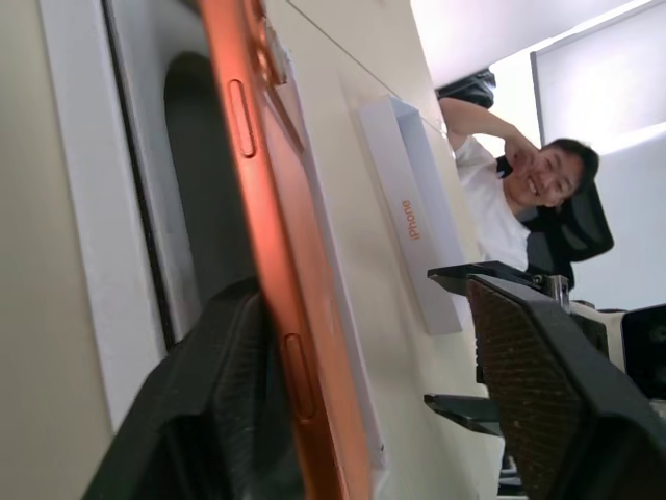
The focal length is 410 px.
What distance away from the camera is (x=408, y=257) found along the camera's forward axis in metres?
0.309

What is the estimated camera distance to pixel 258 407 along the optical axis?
77mm

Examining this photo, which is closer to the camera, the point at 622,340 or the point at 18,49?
the point at 18,49

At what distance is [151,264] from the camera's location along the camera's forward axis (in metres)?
0.101

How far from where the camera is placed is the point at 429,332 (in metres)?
0.309

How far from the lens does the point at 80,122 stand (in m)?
0.099

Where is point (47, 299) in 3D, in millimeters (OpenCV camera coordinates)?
(-58, 10, 84)

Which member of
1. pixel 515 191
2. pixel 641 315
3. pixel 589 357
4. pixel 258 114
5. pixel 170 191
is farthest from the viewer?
pixel 515 191

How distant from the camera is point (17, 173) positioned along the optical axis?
85mm

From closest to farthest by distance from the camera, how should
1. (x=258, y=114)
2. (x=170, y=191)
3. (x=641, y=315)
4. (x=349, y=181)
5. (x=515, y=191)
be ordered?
(x=258, y=114) → (x=170, y=191) → (x=641, y=315) → (x=349, y=181) → (x=515, y=191)

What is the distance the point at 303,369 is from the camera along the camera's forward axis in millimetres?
77

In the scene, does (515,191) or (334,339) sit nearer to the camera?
(334,339)

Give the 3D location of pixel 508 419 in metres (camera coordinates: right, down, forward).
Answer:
(0.034, 0.032, 0.078)

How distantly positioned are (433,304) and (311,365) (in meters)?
0.254

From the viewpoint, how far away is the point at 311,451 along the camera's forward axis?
3.00 inches

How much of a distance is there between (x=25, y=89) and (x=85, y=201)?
28mm

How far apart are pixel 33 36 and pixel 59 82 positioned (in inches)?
0.44

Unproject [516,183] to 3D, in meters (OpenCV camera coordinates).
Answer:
(0.500, -0.186, 1.107)

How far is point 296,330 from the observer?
78 mm

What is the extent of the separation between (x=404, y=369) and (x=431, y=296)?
0.086 m

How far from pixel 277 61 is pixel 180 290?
6.2 cm

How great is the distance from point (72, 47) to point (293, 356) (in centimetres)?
9.5

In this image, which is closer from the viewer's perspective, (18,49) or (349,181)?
(18,49)
